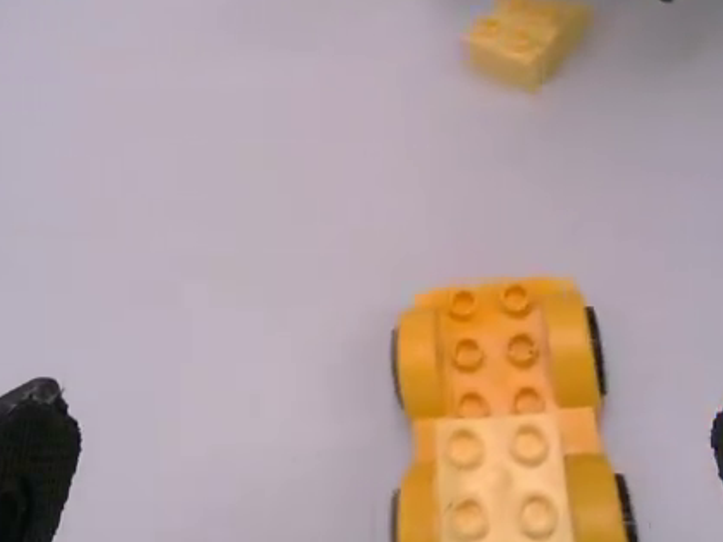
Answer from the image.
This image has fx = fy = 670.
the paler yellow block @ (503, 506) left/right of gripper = right
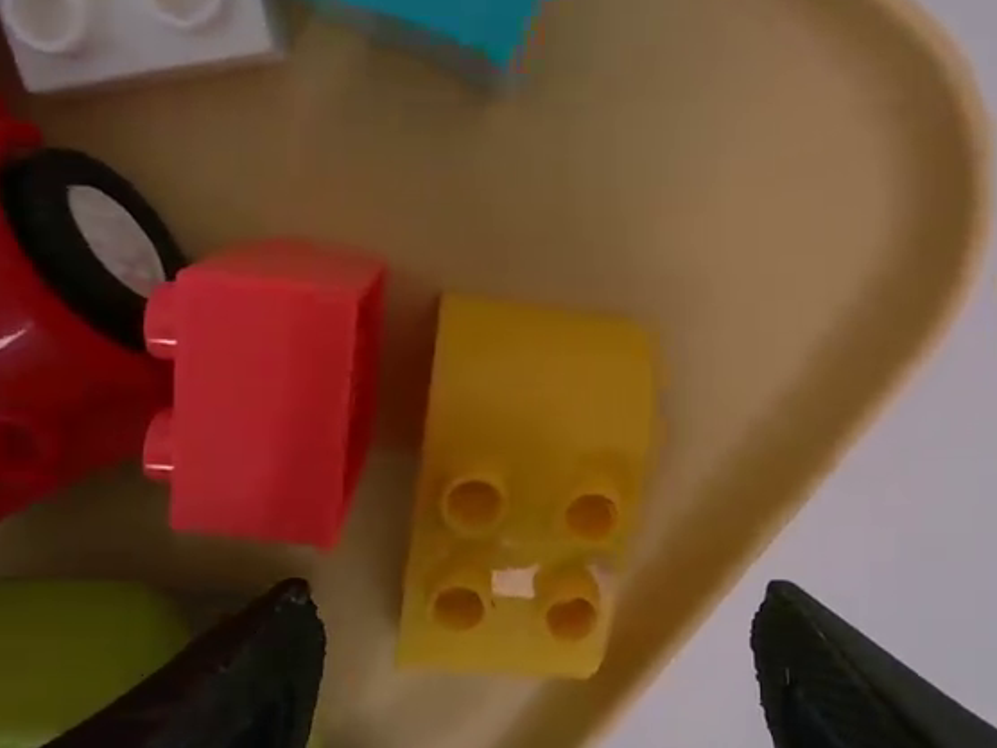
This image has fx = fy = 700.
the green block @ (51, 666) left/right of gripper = left
